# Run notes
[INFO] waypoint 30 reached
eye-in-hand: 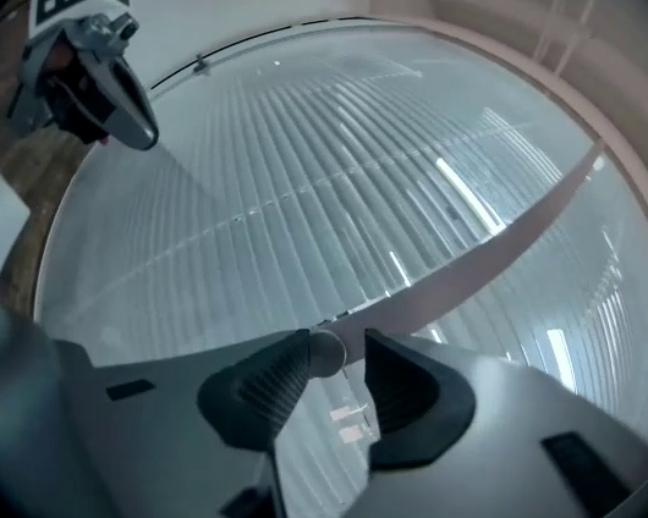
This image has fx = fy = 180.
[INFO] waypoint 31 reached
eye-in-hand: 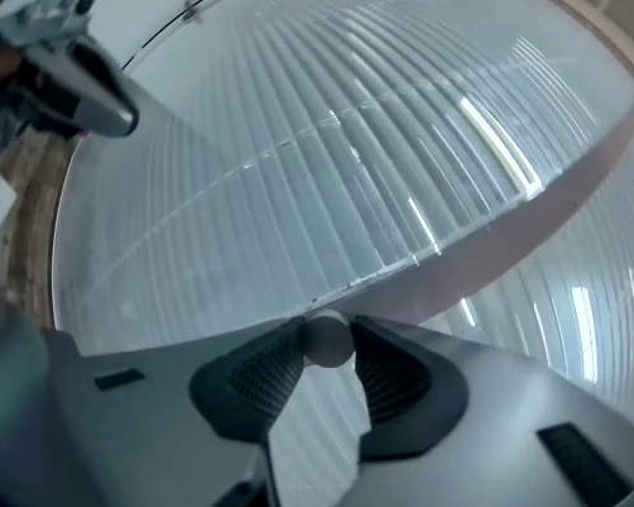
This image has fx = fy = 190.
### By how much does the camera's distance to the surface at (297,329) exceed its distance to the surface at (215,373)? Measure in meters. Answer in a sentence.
It's 0.057 m farther away.

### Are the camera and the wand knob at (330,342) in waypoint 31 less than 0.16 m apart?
yep

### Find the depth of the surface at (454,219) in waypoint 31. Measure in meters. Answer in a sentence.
The surface at (454,219) in waypoint 31 sits about 0.125 m away.

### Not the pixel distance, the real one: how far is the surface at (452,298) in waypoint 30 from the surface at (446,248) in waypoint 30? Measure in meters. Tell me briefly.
About 0.063 m.

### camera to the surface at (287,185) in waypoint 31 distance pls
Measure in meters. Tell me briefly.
Roughly 0.166 m.

